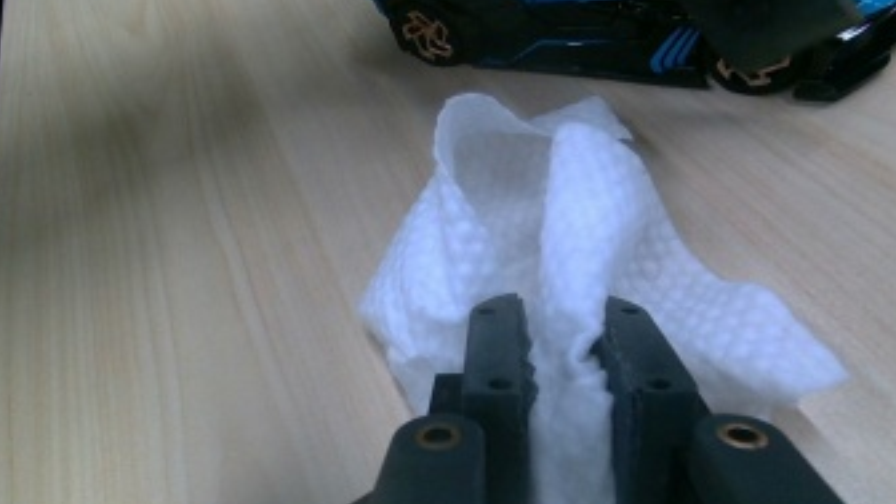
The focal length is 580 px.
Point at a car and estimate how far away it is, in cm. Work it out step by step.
Position in the image: (628, 36)
Endpoints: (398, 45), (894, 45)
Span in the image = 894 − 398 = 496 px
Actual span ≈ 13.3 cm
Distance = focal length × actual span / span in the image = 580 × 13.3 / 496 = 15.6 cm
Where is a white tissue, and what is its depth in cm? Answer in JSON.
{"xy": [513, 174], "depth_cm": 12.2}
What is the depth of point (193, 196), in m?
0.180
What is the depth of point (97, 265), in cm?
17.5
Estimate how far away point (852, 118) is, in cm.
13.0
